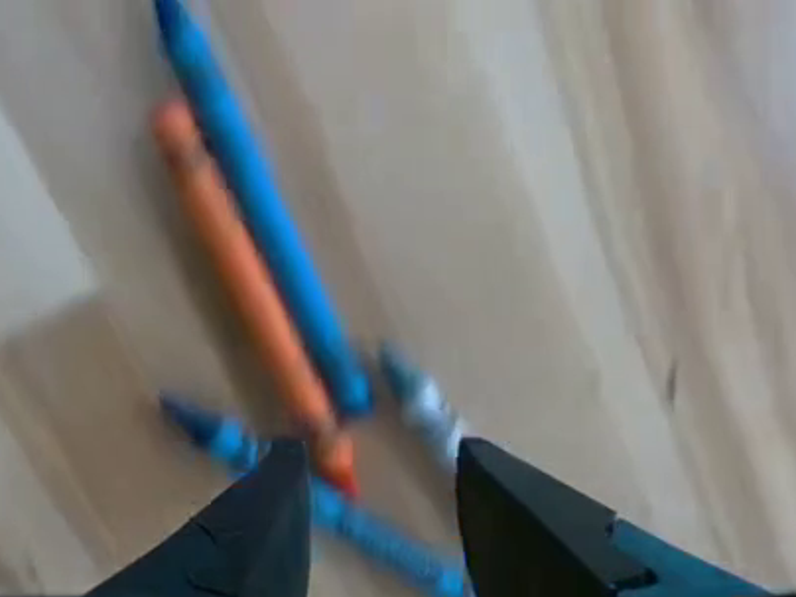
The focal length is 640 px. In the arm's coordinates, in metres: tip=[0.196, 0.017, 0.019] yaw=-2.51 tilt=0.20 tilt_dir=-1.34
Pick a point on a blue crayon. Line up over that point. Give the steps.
Blue crayon: pixel (213, 101)
Where the gripper would land: (369, 412)
Gap right in the image ≈ -0.032 m
Gap up in the image ≈ 0.063 m
Image right, in the arm's axes = (cos(yaw), sin(yaw)) = (cos(-2.51), sin(-2.51)) = (-0.807, -0.590)
Image up, in the arm's axes = (-sin(yaw), cos(yaw)) = (0.590, -0.807)
Move = gap right × image right + gap up × image up = -0.032 × (-0.807, -0.590) + 0.063 × (0.590, -0.807) = (0.063, -0.032) m
Goal = tip + move = (0.196, 0.017) + (0.063, -0.032) = (0.259, -0.015) m
Distance to move = √(0.063² + (-0.032)²) = 0.071 m
Already lined up (within 0.02 m)? 0.071 ≥ 0.02, so no
